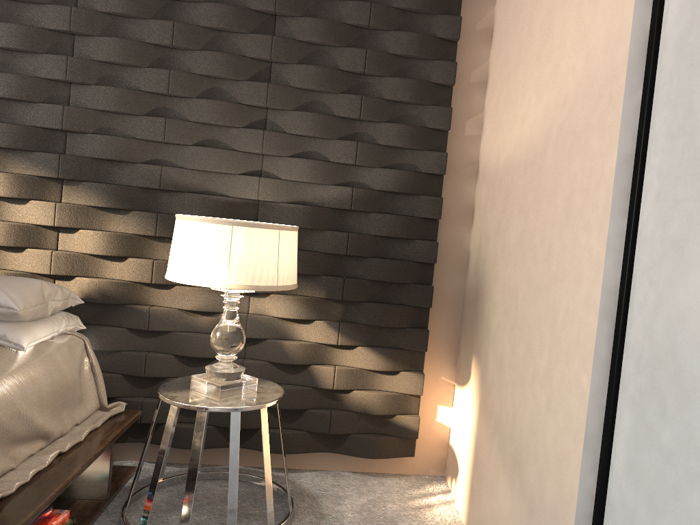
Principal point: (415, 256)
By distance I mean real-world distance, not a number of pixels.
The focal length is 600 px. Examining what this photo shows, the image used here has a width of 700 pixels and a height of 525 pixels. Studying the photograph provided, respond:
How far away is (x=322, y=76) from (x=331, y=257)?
780 mm

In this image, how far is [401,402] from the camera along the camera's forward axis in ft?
8.92

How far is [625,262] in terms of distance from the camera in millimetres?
1315

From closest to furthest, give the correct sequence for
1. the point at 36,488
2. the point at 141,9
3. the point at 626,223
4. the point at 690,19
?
the point at 690,19 → the point at 626,223 → the point at 36,488 → the point at 141,9

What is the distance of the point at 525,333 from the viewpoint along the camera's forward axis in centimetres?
183

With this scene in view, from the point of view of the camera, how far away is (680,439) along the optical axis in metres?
1.07

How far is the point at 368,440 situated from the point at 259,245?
3.70 ft

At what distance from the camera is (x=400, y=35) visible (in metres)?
2.62

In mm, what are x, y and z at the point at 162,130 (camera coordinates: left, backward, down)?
(1056, -2504, -526)

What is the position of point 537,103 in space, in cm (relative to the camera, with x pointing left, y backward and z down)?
(-39, -194, -49)

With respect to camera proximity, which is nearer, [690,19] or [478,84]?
[690,19]

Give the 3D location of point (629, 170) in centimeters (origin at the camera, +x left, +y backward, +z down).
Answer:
(-47, -132, -19)

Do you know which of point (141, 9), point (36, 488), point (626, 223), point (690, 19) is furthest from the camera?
point (141, 9)

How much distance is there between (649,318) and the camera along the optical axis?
3.99ft

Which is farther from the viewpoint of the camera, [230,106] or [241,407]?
[230,106]

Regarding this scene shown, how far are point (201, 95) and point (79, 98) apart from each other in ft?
1.60

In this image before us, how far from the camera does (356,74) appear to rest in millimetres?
2633

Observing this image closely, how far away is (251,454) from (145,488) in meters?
0.49

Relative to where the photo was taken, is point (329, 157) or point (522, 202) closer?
point (522, 202)

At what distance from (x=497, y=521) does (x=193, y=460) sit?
1018mm

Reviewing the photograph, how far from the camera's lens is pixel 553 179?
1717 millimetres

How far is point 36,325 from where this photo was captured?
2.16 metres

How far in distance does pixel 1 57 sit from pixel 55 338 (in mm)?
1164
